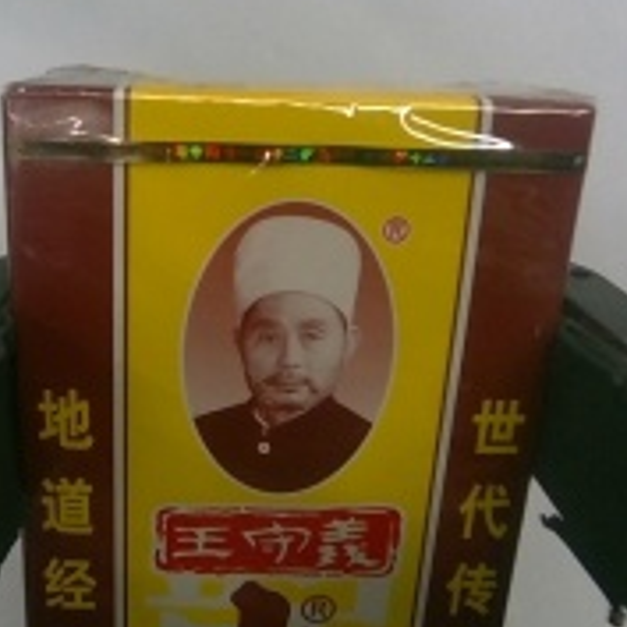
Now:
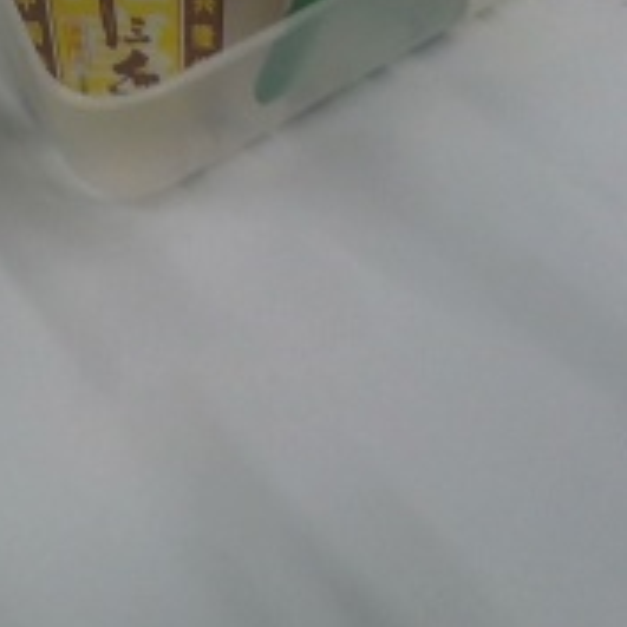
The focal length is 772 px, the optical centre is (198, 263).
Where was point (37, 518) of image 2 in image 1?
out of view
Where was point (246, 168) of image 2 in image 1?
out of view
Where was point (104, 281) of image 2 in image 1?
out of view
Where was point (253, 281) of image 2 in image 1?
out of view
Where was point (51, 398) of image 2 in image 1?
out of view
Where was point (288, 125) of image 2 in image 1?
out of view
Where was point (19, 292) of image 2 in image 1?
out of view
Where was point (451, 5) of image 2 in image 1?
out of view
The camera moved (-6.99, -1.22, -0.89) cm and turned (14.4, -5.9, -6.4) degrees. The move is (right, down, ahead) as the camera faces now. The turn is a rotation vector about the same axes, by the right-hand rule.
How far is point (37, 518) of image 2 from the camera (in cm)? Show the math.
Same point in image 1: out of view, so can't triangulate
Depth by eye: about 18.4 cm
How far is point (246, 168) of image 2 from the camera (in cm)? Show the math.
Same point in image 1: out of view, so can't triangulate
Depth by eye: about 23.8 cm
